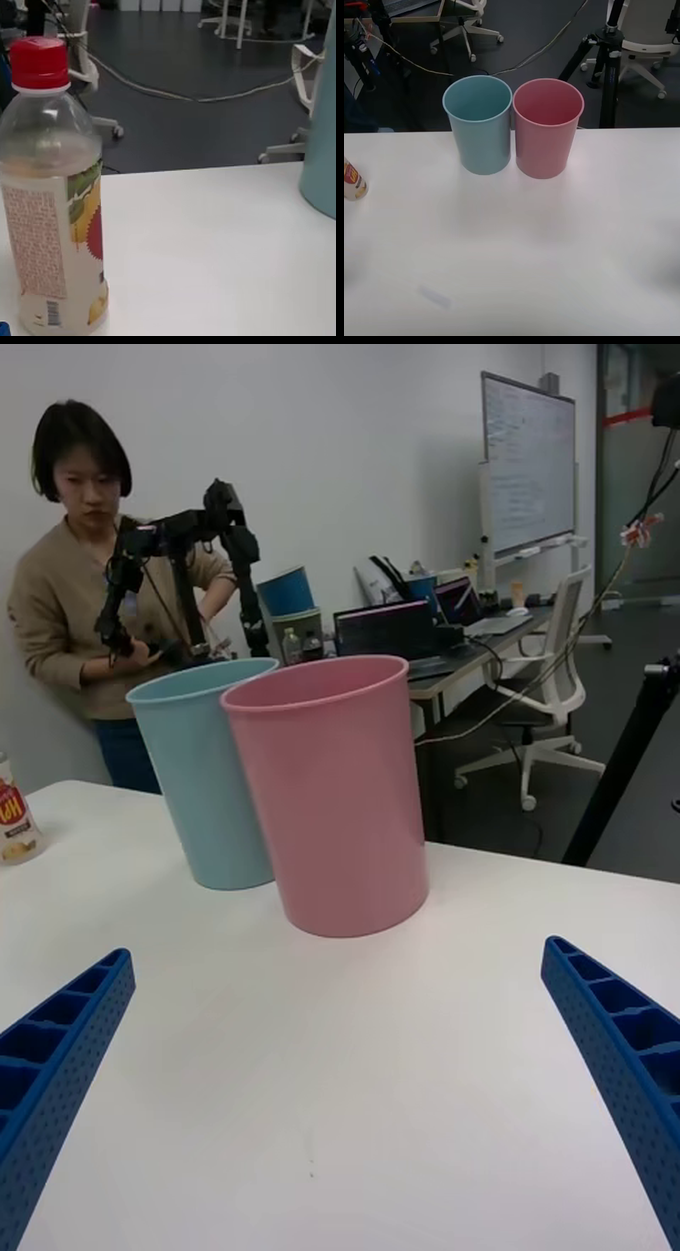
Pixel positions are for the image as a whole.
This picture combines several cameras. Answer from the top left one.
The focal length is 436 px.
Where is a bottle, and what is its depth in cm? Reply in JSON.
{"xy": [50, 196], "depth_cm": 25.6}
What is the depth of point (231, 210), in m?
0.488
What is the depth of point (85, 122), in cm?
26.1
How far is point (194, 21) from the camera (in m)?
6.247
